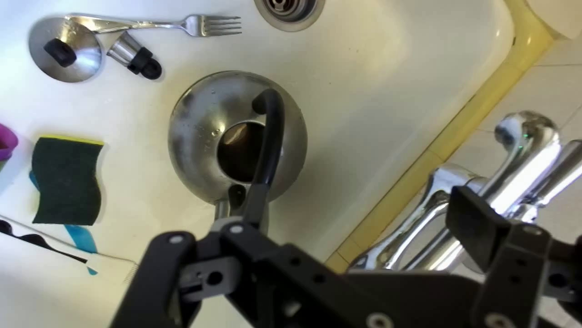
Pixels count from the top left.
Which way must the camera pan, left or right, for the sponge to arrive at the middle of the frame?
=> Left
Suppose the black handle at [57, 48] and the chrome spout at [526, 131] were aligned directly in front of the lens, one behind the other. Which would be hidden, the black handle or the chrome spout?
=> The black handle
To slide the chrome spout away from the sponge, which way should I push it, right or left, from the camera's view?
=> Right
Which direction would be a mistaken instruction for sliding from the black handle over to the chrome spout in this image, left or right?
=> Left
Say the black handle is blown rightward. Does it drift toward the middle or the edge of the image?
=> The middle
